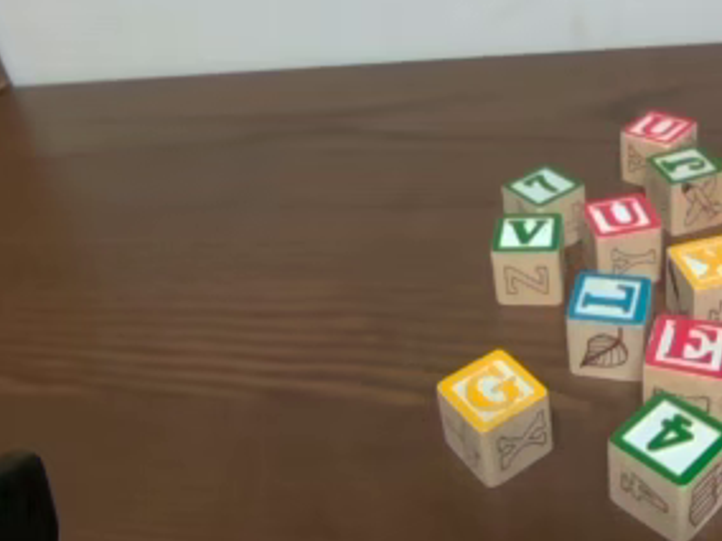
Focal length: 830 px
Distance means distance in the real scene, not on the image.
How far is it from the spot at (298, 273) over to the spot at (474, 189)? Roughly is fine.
about 11 cm
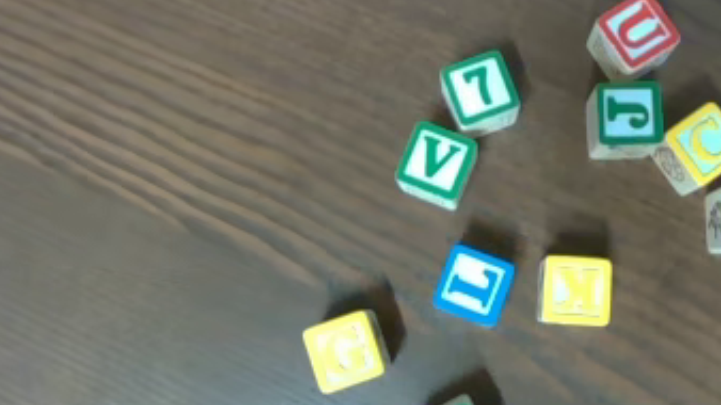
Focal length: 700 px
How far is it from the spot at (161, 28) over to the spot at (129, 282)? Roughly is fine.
about 13 cm
